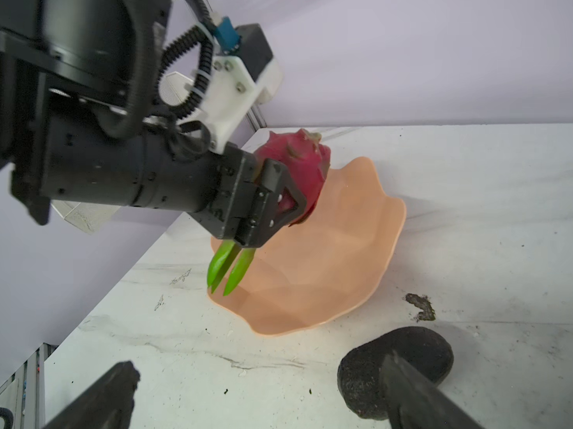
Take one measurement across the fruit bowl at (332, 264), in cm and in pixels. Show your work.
Real size ≈ 20.9 cm
Edges: (251, 329), (388, 196)
Size in the image = √((388 - 251)² + (329 - 196)²) = 191 px
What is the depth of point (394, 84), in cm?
44.9
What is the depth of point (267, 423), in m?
0.263
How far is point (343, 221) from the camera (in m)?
0.364
